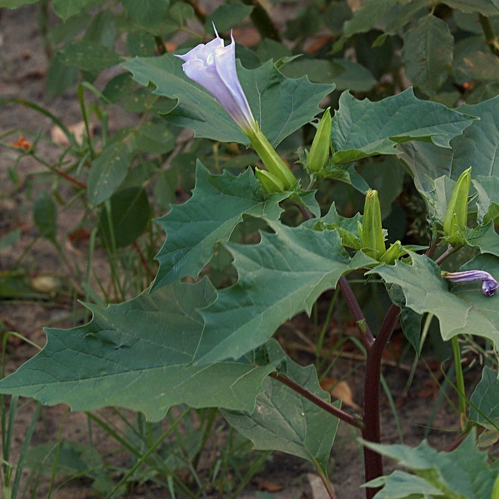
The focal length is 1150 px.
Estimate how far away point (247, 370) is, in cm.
55.0
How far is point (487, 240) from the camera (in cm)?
51.0
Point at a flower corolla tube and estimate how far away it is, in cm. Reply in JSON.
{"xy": [220, 79], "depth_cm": 53.4}
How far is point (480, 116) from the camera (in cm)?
60.0
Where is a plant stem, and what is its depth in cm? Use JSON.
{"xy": [318, 400], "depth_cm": 55.1}
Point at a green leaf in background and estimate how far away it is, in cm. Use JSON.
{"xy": [137, 359], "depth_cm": 54.3}
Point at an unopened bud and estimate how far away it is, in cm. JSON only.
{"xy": [458, 209], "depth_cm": 51.8}
